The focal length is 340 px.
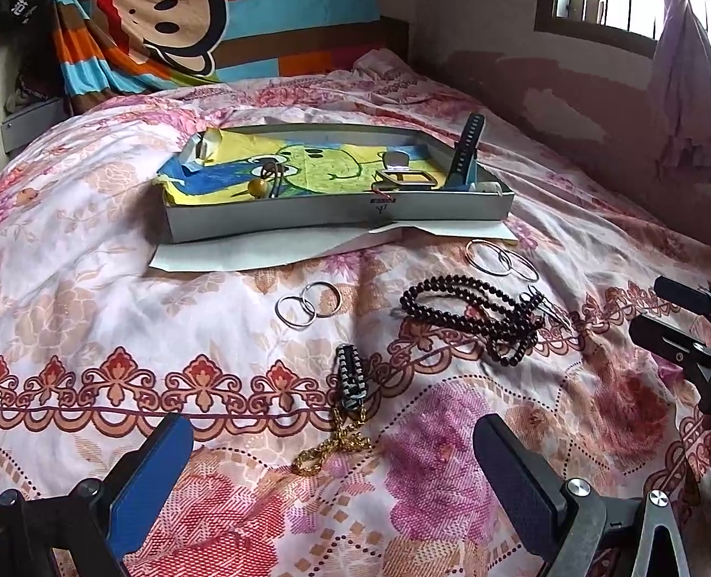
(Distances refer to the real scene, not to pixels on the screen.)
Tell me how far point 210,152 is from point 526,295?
410 millimetres

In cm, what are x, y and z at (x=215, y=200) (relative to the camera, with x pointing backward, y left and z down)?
(-31.1, 14.0, -9.2)

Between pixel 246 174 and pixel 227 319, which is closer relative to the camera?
pixel 227 319

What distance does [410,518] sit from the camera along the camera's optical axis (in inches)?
4.55

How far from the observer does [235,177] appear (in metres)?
0.356

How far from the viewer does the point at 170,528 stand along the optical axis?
0.313 feet

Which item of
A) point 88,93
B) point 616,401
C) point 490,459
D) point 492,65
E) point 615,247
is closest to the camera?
point 490,459

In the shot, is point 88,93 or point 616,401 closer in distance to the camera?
point 616,401

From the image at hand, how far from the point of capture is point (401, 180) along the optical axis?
1.068 ft

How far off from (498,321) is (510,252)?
106 mm

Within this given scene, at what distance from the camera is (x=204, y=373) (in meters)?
0.171

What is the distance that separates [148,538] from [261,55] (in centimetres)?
168.0

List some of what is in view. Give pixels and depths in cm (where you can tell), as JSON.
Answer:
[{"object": "black bead necklace", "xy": [475, 318]}, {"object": "gold chain", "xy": [333, 446]}, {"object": "shallow grey box", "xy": [339, 217], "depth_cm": 28.4}, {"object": "dark woven bracelet", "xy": [354, 375]}, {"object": "small yellow bead", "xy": [257, 188], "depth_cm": 29.3}]

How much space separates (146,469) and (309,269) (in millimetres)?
211

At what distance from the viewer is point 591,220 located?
17.51 inches

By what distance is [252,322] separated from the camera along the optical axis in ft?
0.693

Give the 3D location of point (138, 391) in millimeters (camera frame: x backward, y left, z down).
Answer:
(-144, 114, 52)

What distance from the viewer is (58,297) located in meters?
0.162
